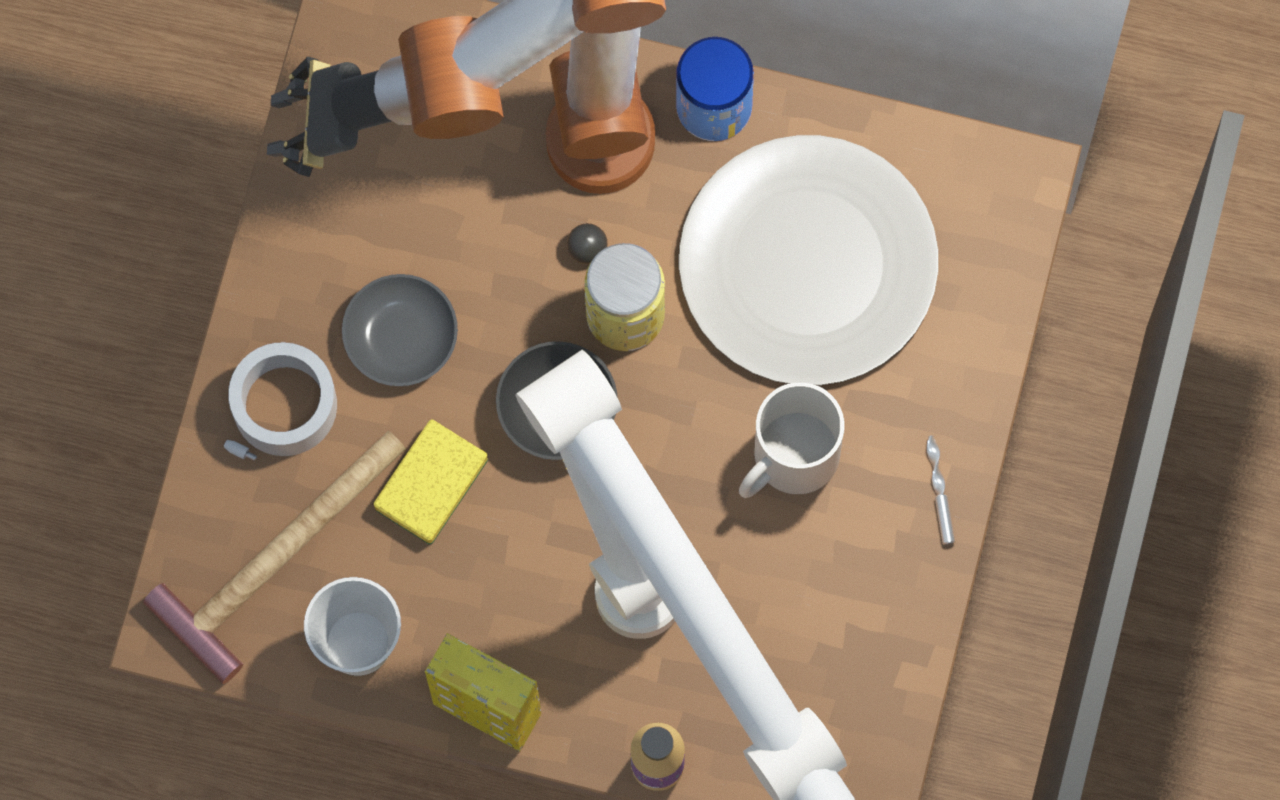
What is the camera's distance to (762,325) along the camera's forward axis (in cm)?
487.5

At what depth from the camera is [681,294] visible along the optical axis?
4889 millimetres

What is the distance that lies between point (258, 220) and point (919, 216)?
641 mm

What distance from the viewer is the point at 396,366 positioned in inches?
191.69

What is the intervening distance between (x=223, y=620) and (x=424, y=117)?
0.60 metres

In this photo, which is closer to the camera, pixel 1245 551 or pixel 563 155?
pixel 563 155

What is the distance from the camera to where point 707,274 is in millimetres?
4881

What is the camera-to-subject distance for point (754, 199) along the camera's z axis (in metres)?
4.90

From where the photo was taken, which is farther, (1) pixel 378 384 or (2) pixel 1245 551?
(2) pixel 1245 551

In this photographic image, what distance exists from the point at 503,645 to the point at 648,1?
2.391 ft

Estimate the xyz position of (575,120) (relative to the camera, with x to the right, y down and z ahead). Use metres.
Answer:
(-0.061, -0.263, 4.758)

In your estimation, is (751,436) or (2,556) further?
(2,556)

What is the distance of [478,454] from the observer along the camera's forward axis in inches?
190.05

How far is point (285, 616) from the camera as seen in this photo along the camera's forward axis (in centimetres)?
481.6

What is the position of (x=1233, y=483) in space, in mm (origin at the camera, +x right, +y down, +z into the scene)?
(644, 91, 5487)

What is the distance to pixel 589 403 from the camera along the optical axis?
439.5 centimetres

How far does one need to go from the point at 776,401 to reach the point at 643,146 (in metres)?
0.30
